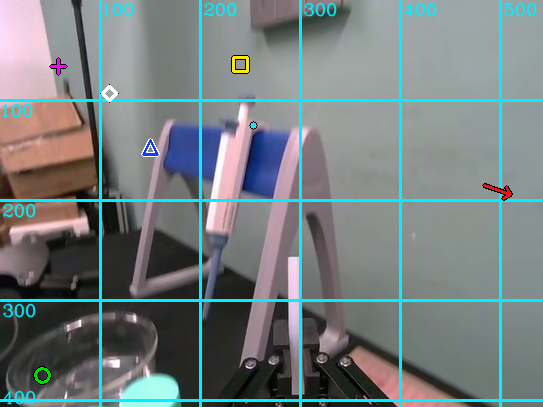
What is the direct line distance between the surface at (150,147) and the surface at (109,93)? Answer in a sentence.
As the crow flies, the surface at (150,147) to the surface at (109,93) is 45.3 cm.

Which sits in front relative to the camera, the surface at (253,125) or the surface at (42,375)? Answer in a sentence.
From the camera's viewpoint, the closer of the surface at (253,125) and the surface at (42,375) is the surface at (42,375).

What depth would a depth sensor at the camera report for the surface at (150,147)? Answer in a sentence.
The surface at (150,147) has a depth from the camera of 140.0 cm.

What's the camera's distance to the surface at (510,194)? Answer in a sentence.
The scene depth at the surface at (510,194) is 53.1 cm.

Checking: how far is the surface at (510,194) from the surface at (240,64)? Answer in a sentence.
As the crow flies, the surface at (510,194) to the surface at (240,64) is 71.4 cm.

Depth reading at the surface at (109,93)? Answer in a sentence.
From the viewpoint of this photo, the surface at (109,93) is 160.0 cm away.

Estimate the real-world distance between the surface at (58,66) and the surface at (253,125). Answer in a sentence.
As the crow flies, the surface at (58,66) to the surface at (253,125) is 237.6 cm.

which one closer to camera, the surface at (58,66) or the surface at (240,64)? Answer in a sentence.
In this photo, of the surface at (58,66) and the surface at (240,64), the one closer to the camera is the surface at (240,64).

